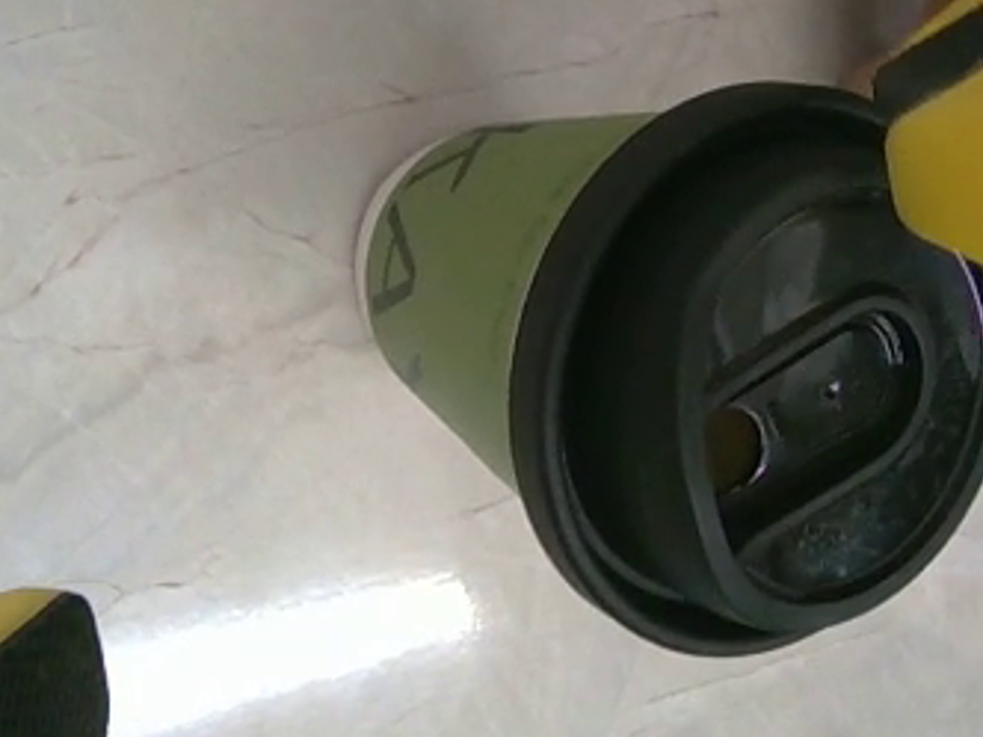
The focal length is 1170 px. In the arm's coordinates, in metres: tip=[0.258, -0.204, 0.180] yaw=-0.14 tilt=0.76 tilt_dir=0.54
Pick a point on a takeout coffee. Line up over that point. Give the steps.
Takeout coffee: pixel (762, 368)
Where the gripper would land: (59, 389)
Gap right in the image ≈ 0.064 m
Gap up in the image ≈ 0.012 m
Image right, in the arm's axes = (cos(yaw), sin(yaw)) = (cos(-0.14), sin(-0.14)) = (0.990, -0.140)
Image up, in the arm's axes = (-sin(yaw), cos(yaw)) = (0.140, 0.990)
Move = gap right · image right + gap up · image up = 0.064 · (0.990, -0.140) + 0.012 · (0.140, 0.990) = (0.065, 0.003) m
Target = tip + move = (0.258, -0.204) + (0.065, 0.003) = (0.323, -0.201) m
Length of the move = √(0.065² + 0.003²) = 0.065 m
Lined up before moving (within 0.02 m)? 0.065 ≥ 0.02, so no
